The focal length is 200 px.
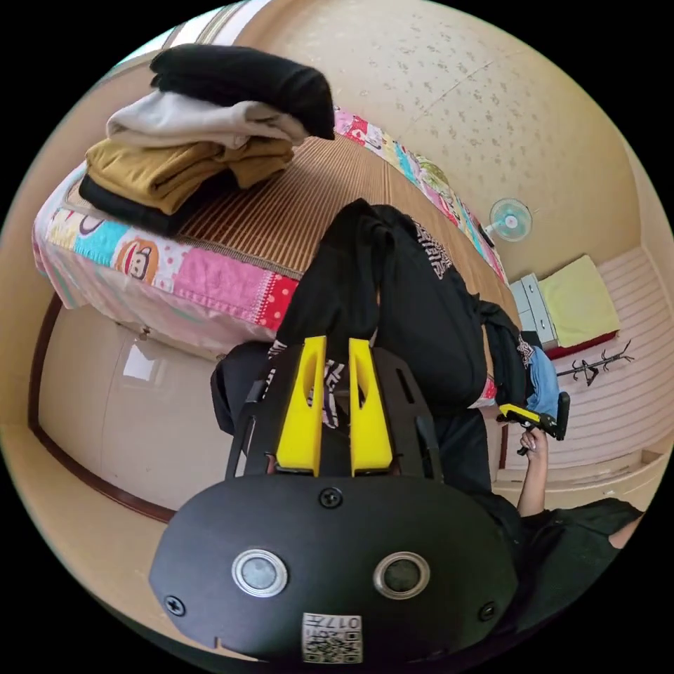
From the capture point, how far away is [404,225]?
40.2 cm

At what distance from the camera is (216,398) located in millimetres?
294

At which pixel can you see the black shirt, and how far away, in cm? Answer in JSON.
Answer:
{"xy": [415, 309], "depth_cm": 36.0}

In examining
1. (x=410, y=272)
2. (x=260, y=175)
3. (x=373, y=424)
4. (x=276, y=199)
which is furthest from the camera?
(x=410, y=272)

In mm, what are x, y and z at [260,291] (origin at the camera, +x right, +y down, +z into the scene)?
(-96, -64, 224)

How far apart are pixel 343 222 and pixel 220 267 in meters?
0.218

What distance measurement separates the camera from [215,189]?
221mm

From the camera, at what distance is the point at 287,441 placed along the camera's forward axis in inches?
2.63

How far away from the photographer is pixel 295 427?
72mm

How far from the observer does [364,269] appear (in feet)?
0.963

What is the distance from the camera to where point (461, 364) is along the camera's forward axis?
16.64 inches

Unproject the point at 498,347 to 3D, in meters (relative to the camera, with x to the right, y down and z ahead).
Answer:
(0.546, 0.012, 0.560)

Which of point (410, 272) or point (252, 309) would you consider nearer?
point (252, 309)

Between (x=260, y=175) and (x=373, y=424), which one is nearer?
(x=373, y=424)

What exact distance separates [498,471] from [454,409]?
2369mm

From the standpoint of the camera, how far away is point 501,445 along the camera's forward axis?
1.761 metres

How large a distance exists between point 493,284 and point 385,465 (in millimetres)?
1208

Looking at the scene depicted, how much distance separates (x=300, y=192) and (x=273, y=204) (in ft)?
0.250

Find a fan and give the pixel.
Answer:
(511, 219)
